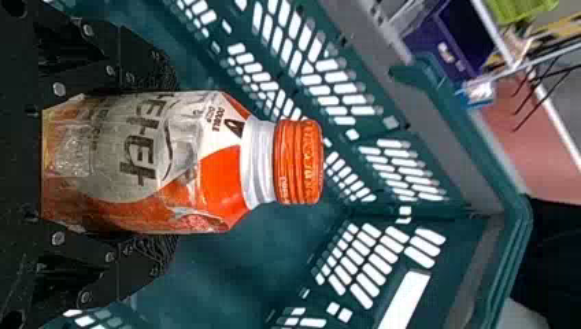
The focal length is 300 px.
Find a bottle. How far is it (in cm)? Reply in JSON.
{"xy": [163, 162], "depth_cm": 12.4}
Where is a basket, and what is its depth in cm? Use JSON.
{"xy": [393, 257], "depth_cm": 32.1}
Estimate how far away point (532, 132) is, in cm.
222.2
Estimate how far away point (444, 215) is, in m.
0.310
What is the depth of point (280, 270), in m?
0.410
